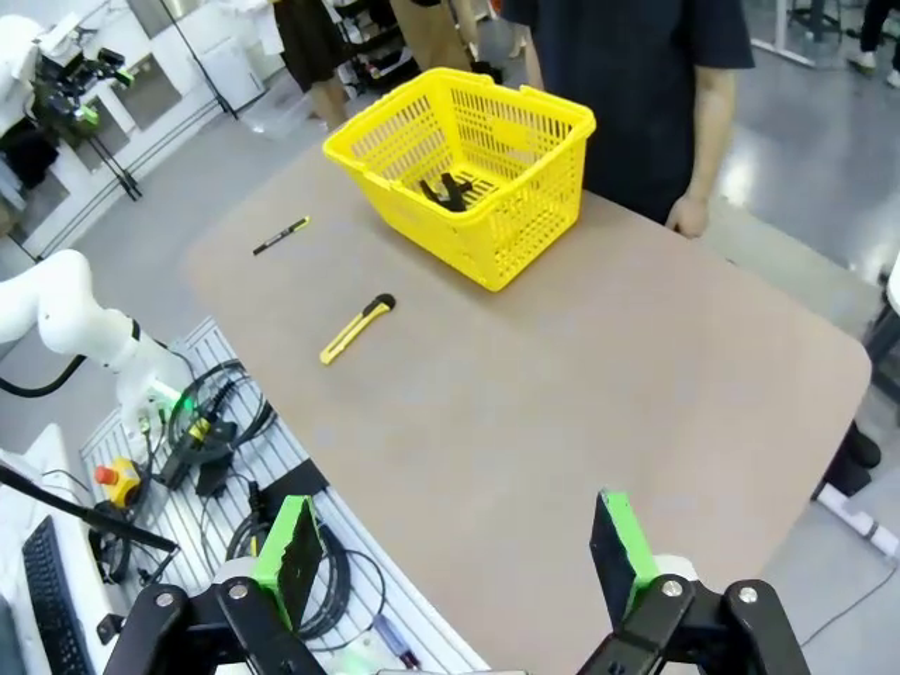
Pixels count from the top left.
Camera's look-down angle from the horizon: 52 deg
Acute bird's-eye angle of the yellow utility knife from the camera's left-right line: 44 deg
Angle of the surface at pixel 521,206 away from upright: 10 deg
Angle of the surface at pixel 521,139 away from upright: 7 deg
